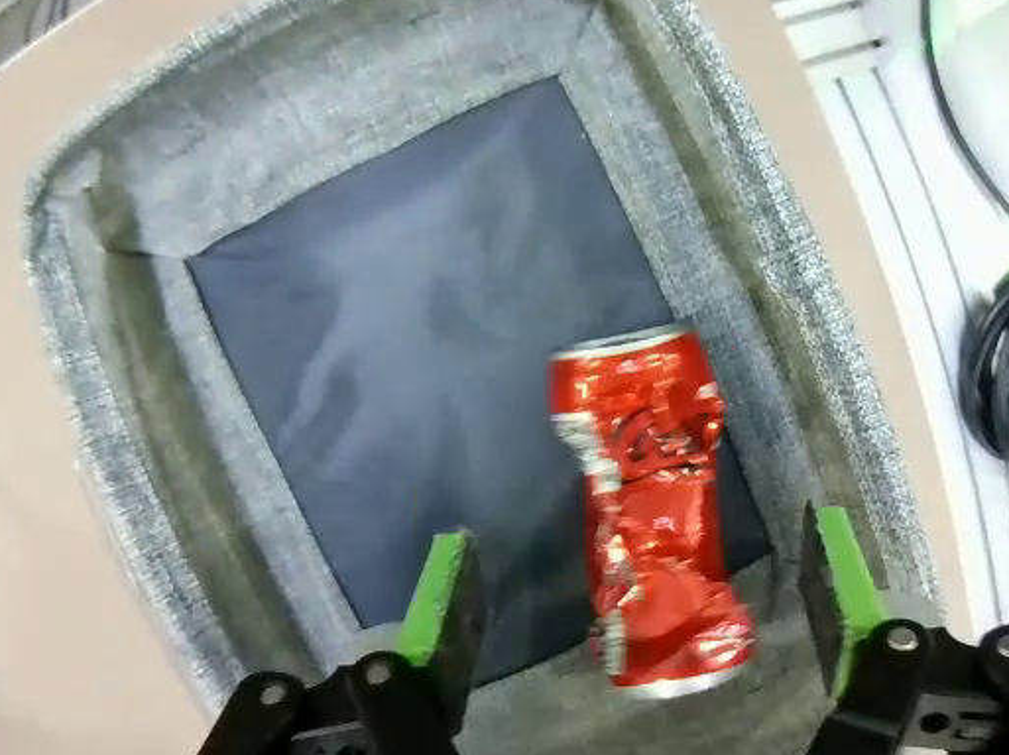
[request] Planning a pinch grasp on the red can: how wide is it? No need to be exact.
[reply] 4 cm
